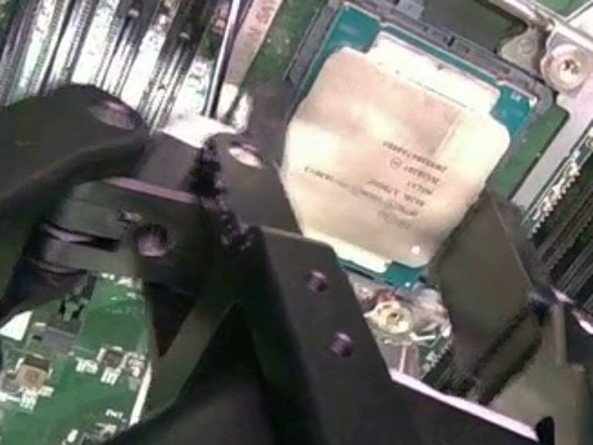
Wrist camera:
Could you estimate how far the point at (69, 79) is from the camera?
145mm.
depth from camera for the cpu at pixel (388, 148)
149mm.
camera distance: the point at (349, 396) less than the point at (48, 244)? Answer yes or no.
Yes.
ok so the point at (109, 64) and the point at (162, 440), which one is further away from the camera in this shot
The point at (109, 64).
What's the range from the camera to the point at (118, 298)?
177mm.
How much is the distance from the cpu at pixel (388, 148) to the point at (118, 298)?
76mm.
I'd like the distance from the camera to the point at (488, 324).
131mm.
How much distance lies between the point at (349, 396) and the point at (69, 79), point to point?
100mm.
